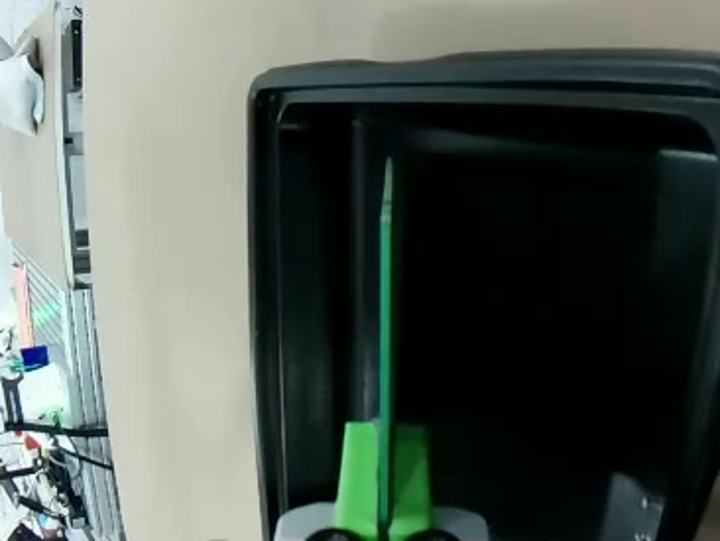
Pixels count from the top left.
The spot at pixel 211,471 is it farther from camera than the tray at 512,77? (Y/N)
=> Y
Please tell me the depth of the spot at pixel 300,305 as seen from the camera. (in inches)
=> ~7.9 inches
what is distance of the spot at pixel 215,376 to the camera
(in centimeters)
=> ~33.0 centimeters
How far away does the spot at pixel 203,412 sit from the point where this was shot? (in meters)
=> ~0.353 meters
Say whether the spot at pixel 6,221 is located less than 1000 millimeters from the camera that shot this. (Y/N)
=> N
